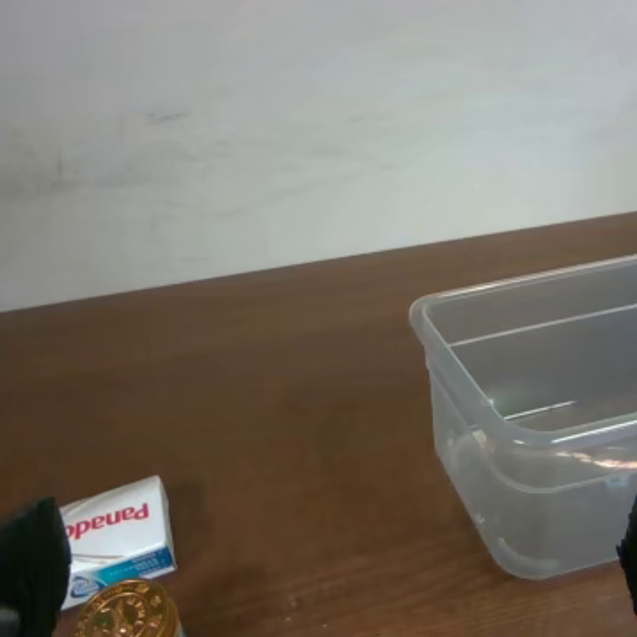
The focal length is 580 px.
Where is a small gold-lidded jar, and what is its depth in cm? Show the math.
Location: (130, 611)
Edge pixels: (82, 609), (176, 609)
Size in pixels = 176 - 82 = 94 px
Physical size: about 3.7 cm
Distance = focal length * physical size / size in pixels = 580 * 3.7 / 94 = 22.8 cm
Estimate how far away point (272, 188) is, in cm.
58.9
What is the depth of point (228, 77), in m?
0.534
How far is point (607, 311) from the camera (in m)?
0.347
